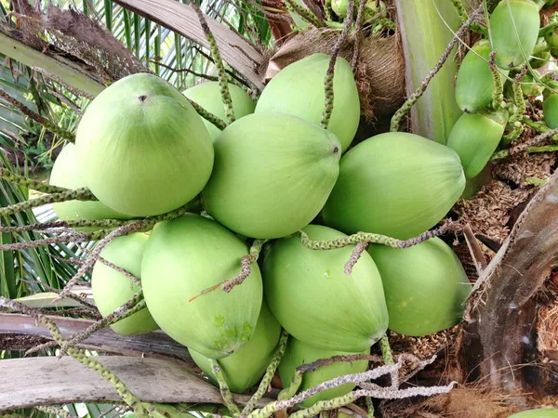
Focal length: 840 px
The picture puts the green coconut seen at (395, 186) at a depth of 128.7 cm.
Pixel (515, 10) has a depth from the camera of 132.0 cm.
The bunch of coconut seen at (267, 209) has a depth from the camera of 118.4 cm.
